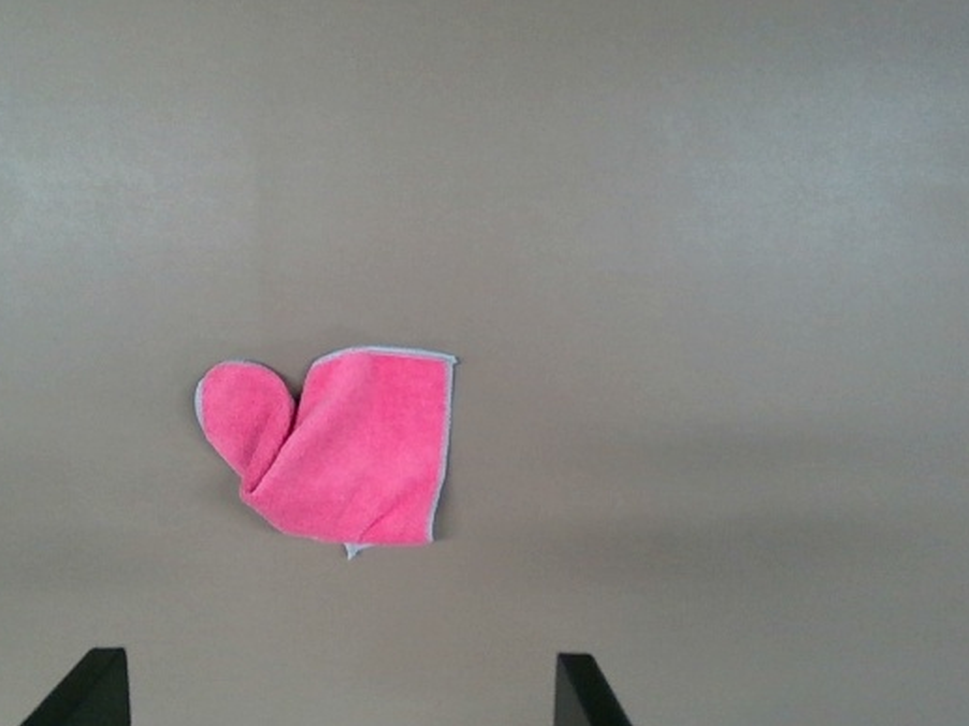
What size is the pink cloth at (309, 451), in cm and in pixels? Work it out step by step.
Actual size ≈ 17.2 cm
Opposite edges: (217, 451), (446, 451)
Apparent size = 446 − 217 = 229 px
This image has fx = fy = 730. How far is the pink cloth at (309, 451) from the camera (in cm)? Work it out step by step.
Distance = focal length × actual size ÷ apparent size = 730 × 17.2 ÷ 229 = 54.8 cm
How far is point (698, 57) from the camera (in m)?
0.507
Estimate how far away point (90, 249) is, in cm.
53.4
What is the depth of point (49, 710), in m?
0.122
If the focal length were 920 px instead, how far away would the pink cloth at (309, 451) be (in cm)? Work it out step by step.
Distance = focal length × actual size ÷ apparent size = 920 × 17.2 ÷ 229 = 69.1 cm
